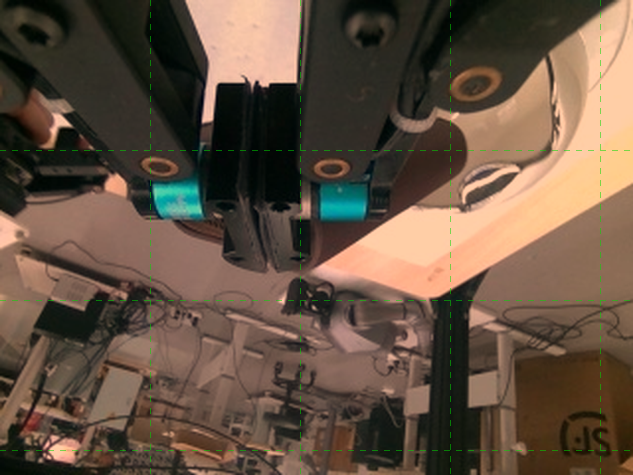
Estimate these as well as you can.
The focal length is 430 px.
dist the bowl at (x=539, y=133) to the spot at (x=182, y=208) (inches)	7.6
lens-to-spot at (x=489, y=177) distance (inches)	9.2
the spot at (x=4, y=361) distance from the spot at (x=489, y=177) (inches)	198.6
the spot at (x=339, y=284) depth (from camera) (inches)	80.7
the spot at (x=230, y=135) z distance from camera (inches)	3.4
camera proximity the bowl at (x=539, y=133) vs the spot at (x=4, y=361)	bowl at (x=539, y=133)
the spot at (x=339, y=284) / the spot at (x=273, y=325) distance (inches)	34.4
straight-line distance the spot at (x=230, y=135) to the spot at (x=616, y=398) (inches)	101.2
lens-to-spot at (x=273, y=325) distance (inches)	108.6
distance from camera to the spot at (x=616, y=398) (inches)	81.1
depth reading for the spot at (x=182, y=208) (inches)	3.6
